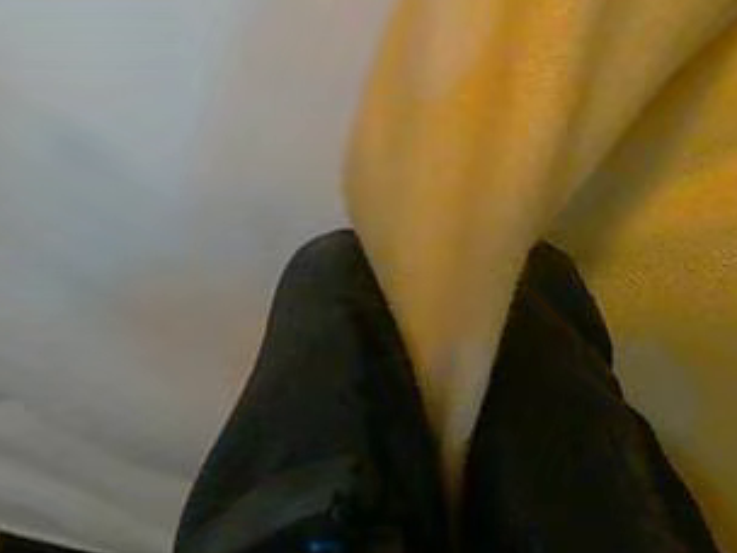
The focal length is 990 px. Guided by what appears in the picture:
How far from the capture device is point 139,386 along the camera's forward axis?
14.2 cm

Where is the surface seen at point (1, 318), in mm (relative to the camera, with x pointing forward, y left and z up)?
(142, 54, -6)

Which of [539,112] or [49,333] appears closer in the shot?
[539,112]

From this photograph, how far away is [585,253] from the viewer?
3.58 inches

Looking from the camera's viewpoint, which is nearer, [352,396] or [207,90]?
[352,396]

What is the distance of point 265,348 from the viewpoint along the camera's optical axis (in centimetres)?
8.0

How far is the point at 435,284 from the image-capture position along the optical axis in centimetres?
7.0

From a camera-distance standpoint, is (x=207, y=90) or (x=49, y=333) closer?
(x=207, y=90)

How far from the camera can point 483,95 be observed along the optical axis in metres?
0.069

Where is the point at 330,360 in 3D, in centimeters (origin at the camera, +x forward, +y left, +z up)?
(6.6, 0.3, -0.6)

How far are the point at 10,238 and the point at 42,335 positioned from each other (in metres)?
0.019

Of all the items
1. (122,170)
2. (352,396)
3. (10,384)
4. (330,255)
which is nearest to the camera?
(352,396)

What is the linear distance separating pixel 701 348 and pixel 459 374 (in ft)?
0.113

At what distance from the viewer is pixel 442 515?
0.210 feet

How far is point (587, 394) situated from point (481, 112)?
0.021m

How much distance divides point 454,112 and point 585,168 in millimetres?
13

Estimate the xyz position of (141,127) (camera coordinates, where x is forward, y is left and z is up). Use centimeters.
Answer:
(10.9, 2.6, 1.7)

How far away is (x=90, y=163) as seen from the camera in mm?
115

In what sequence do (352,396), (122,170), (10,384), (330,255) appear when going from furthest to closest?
(10,384) → (122,170) → (330,255) → (352,396)

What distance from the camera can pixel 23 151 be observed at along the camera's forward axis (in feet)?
0.386

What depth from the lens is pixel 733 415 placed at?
0.306 ft

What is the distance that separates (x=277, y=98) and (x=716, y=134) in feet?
0.143
